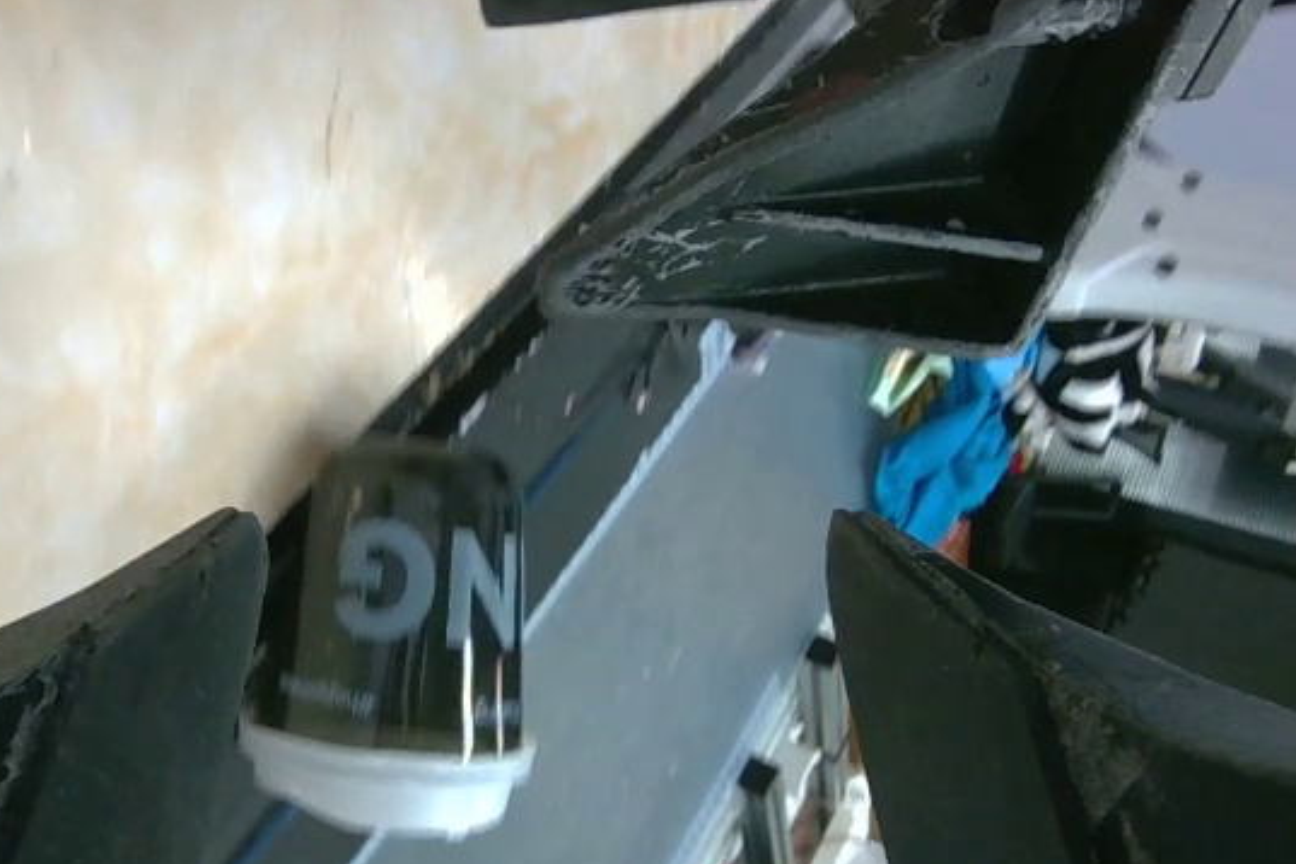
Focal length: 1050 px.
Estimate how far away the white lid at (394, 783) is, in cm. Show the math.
Real span ~ 7.3 cm
Endpoints: (253, 774), (511, 792)
Apparent span = sqrt((511 - 253)**2 + (792 - 774)**2) = 259 px
Distance = focal length * real span / apparent span = 1050 * 7.3 / 259 = 29.6 cm
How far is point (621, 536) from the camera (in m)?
0.519
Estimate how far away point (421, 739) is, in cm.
28.4
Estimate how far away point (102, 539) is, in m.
0.273
